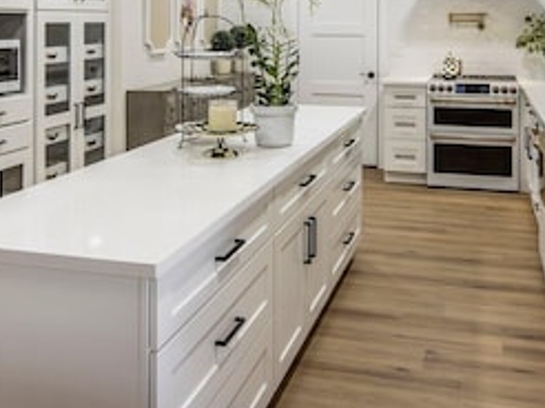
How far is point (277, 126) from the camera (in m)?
2.967
